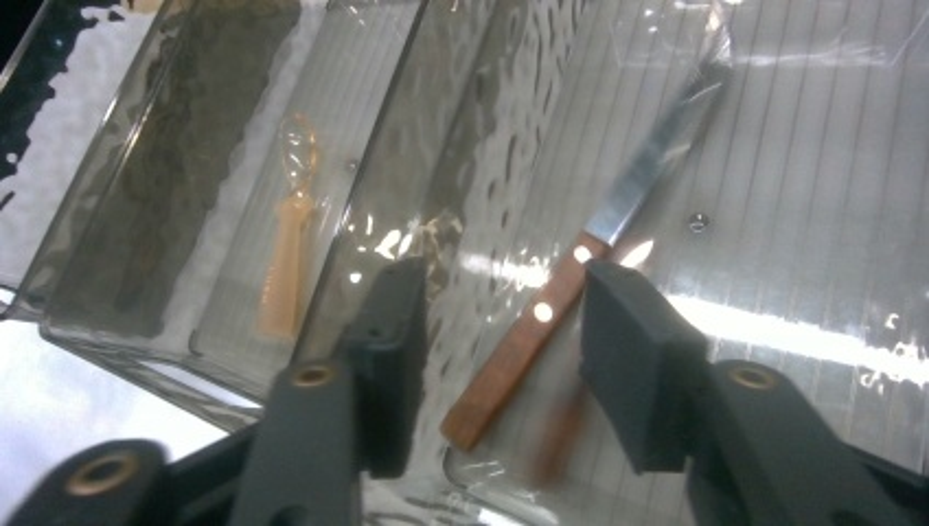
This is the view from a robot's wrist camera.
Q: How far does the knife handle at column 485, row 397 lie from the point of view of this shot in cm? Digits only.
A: 18.8
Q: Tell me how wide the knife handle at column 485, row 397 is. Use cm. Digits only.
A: 1.5
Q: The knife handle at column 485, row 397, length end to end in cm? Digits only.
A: 10.2
